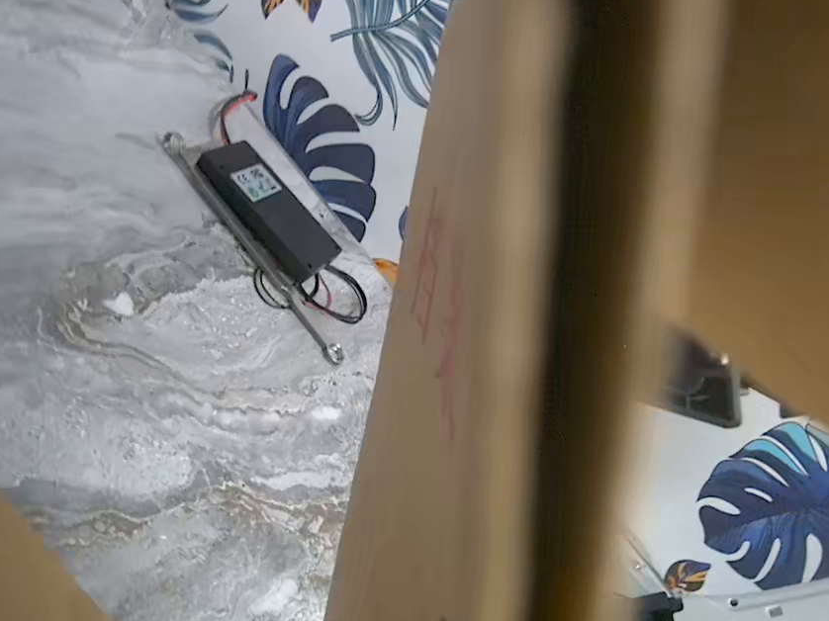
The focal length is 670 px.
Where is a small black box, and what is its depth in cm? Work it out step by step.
Position in the image: (269, 211)
Endpoints: (214, 148), (320, 268)
Apparent size = √((320 - 214)² + (268 - 148)²) = 160 px
Physical size ≈ 14.0 cm
Depth = focal length · physical size / apparent size = 670 · 14.0 / 160 = 58.6 cm
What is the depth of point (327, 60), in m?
0.77
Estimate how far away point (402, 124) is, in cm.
75.6
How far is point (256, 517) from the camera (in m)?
0.46
